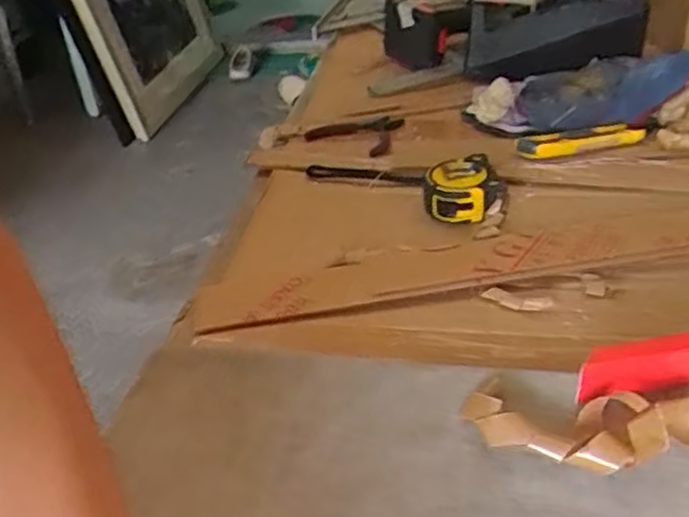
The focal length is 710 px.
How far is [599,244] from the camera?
1.890 ft

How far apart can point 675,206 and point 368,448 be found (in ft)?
1.185

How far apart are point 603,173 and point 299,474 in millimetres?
430

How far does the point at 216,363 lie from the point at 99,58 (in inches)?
92.11

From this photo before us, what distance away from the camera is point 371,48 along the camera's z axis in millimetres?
1076

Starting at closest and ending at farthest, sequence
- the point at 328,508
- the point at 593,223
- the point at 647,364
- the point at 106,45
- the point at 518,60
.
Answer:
the point at 328,508 < the point at 647,364 < the point at 593,223 < the point at 518,60 < the point at 106,45

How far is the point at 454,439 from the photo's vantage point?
42.7 centimetres

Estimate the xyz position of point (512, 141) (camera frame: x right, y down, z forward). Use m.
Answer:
(0.169, -0.118, 0.723)

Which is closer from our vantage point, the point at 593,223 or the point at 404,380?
the point at 404,380

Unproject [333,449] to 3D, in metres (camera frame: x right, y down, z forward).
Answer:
(-0.007, 0.116, 0.429)

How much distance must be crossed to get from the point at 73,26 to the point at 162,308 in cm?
131.7

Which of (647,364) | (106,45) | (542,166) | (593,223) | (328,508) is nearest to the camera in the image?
(328,508)

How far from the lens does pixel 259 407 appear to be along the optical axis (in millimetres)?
455

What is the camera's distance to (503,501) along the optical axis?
15.32 inches

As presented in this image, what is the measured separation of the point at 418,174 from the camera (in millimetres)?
677

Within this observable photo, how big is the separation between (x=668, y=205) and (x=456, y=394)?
29.6 centimetres

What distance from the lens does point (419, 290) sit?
21.64 inches

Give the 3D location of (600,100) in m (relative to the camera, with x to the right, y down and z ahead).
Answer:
(0.267, -0.165, 0.751)

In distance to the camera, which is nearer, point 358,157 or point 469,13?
point 358,157

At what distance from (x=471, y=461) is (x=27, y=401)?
9.68 inches

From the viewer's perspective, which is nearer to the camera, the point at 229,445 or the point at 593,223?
the point at 229,445

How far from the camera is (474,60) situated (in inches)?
36.32

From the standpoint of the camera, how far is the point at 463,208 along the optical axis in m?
0.620
